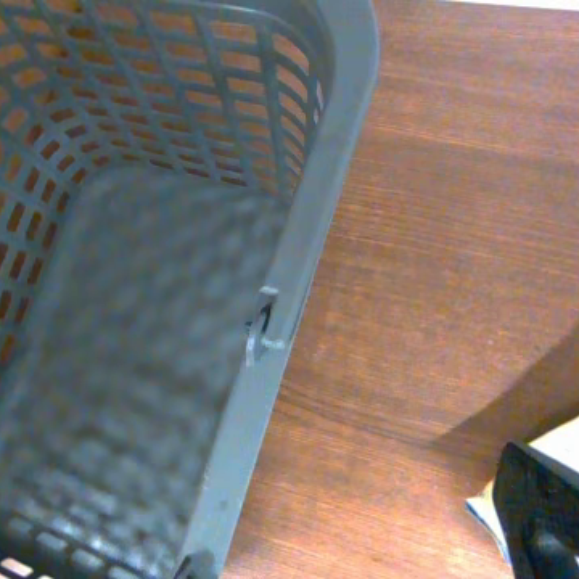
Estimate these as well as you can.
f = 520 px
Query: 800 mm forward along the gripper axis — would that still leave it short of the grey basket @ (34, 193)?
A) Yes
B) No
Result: B)
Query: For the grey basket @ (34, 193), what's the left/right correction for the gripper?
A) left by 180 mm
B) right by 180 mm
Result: A)
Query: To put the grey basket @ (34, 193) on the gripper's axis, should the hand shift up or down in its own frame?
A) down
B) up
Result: A)
